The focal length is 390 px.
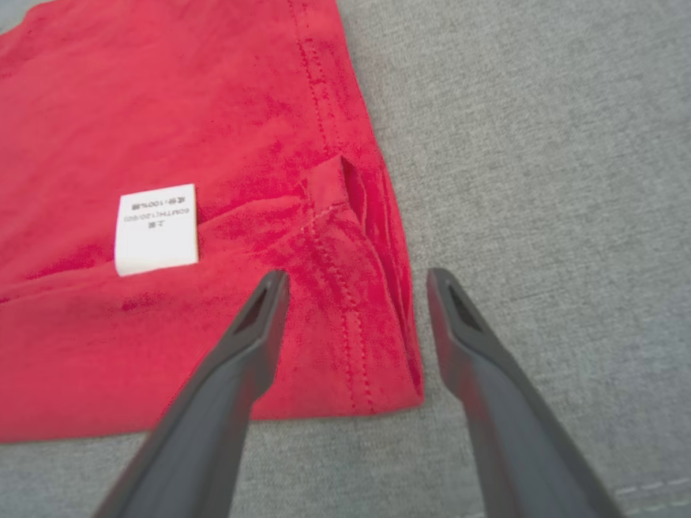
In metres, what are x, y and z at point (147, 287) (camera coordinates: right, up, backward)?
(-0.067, -0.010, -0.133)

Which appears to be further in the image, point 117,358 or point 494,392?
point 117,358

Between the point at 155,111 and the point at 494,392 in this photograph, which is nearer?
the point at 494,392

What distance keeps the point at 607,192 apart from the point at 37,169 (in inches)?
9.03

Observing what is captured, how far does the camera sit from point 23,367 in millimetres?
143

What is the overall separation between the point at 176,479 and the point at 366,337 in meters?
0.062

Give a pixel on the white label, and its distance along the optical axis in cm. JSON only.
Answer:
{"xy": [156, 229], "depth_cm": 13.8}

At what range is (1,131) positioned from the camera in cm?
19.9

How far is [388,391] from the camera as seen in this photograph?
10.9 centimetres

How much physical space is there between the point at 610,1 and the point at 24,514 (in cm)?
27.3

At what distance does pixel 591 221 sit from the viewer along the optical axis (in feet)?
0.349

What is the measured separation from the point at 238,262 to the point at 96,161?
0.095m

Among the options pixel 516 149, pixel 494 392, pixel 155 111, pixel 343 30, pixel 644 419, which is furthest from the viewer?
pixel 155 111

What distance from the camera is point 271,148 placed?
0.140 metres

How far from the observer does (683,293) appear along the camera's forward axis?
0.097m

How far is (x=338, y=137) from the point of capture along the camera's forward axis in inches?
5.26

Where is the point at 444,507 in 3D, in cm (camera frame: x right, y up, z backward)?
(2.6, -6.5, -10.3)

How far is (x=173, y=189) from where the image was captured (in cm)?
14.3
